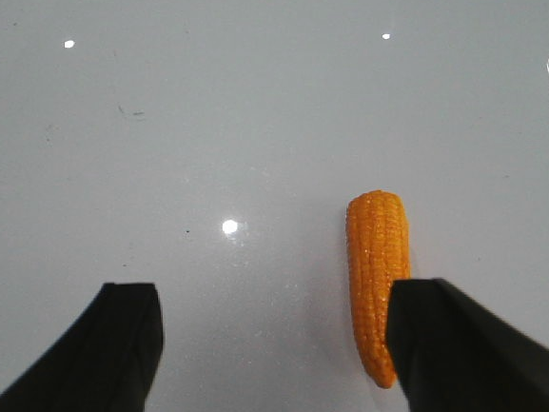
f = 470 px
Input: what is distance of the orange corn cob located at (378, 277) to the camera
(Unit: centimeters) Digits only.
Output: 31.4
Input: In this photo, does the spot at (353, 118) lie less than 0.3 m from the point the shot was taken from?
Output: No
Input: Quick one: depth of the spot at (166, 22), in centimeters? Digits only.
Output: 55.8
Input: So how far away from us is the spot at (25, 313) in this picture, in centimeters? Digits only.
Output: 36.4
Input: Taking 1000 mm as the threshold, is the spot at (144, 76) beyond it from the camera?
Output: No
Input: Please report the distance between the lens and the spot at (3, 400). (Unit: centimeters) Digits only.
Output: 7.4
